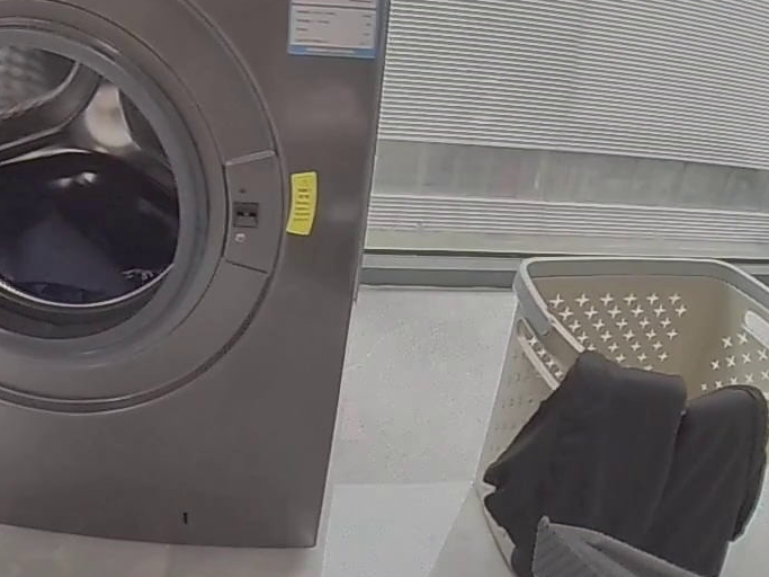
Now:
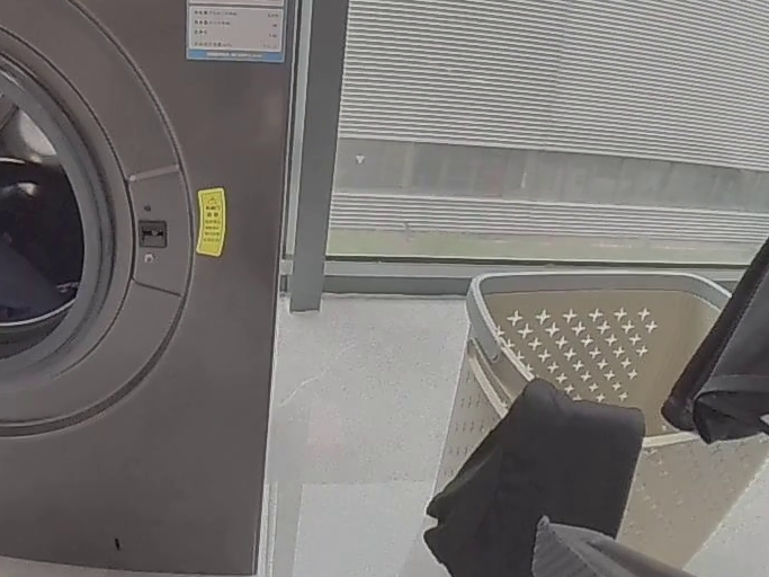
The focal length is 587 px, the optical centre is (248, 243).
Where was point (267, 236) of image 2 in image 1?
[351, 217]
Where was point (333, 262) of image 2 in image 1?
[370, 254]
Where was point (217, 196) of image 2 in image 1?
[309, 179]
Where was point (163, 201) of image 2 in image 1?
[258, 183]
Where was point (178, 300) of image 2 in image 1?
[265, 277]
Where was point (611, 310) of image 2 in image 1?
[645, 295]
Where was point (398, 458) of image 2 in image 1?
[438, 440]
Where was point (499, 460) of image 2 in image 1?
[555, 425]
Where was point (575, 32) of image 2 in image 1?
[600, 34]
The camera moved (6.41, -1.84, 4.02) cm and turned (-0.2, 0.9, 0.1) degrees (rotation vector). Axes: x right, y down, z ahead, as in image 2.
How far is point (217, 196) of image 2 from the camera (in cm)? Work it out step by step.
Same point in image 1: (309, 179)
Lens distortion: small
With the camera's turn undone = (309, 179) rotated by (0.2, -0.9, -0.1) degrees = (300, 177)
Disparity in x = 300 − 217 = 83 px
Pixels from centre = 300 − 248 = 52 px
Depth = (focal length × move right − pixels from centre × move ahead) / disparity = (587 × 6.41 − 52 × 4.02) / 83 = (3762.67 − 209.04) / 83 = 3553.63 / 83 = 42.8 cm
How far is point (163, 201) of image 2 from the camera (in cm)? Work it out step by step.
Same point in image 1: (258, 183)
Lens distortion: small
With the camera's turn undone = (258, 183) rotated by (0.2, -0.9, -0.1) degrees = (249, 181)
Disparity in x = 249 − 163 = 86 px
Pixels from centre = 249 − 248 = 1 px
Depth = (focal length × move right − pixels from centre × move ahead) / disparity = (587 × 6.41 − 1 × 4.02) / 86 = (3762.67 − 4.02) / 86 = 3758.65 / 86 = 43.7 cm
